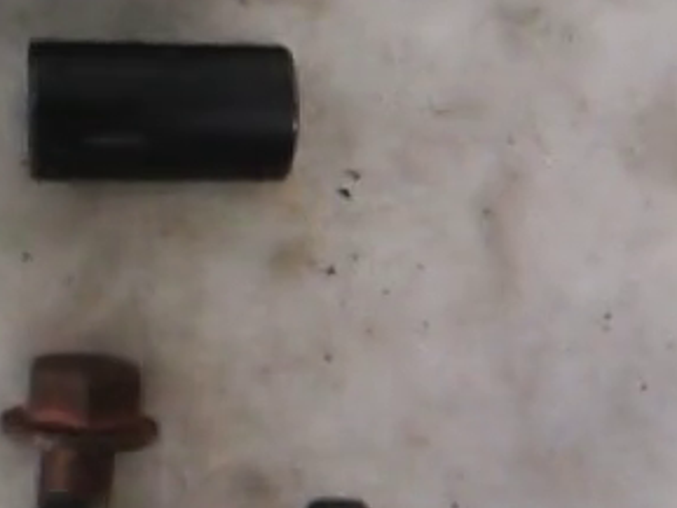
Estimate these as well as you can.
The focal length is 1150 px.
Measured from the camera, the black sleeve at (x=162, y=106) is 0.141 m away.
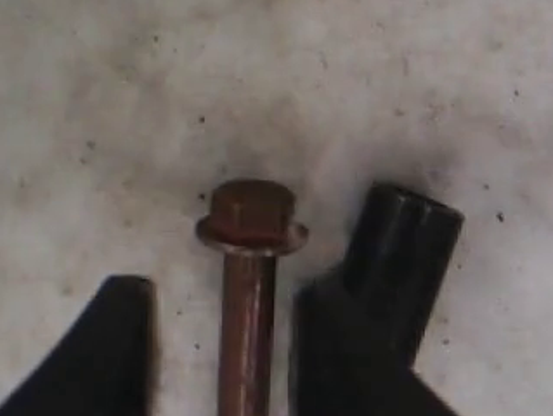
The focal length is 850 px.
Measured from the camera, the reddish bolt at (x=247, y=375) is 0.165 m away.
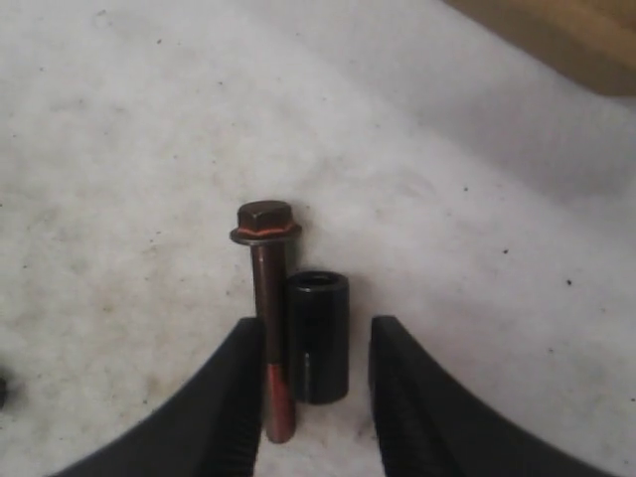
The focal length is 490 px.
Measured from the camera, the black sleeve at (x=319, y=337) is 0.134 m away.
